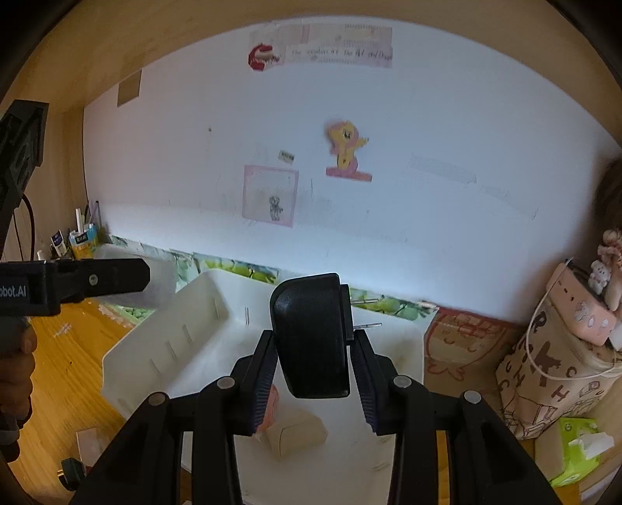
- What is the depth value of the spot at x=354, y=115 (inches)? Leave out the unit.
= 7.9
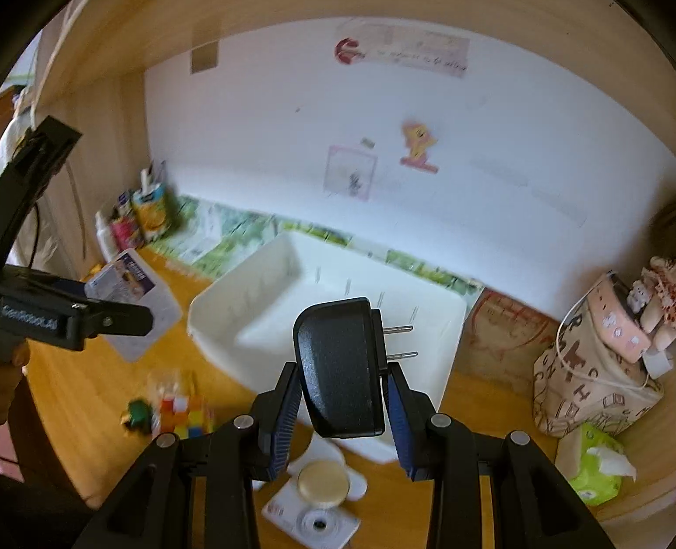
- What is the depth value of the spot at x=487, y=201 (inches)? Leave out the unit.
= 11.5
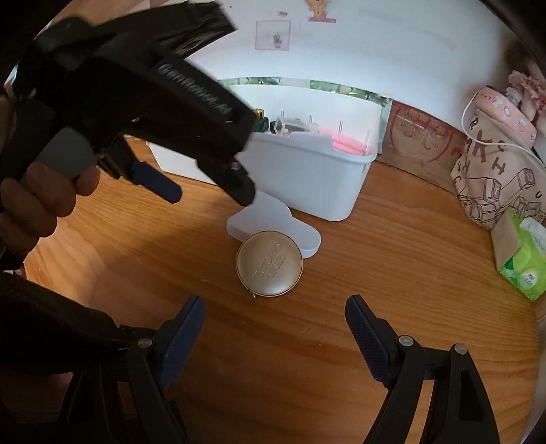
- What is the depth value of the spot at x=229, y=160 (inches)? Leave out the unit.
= 3.4
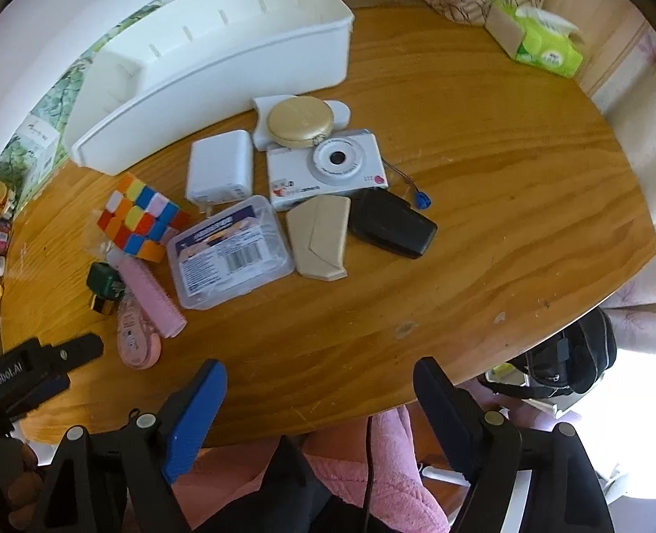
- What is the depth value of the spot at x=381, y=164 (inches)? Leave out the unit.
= 7.9
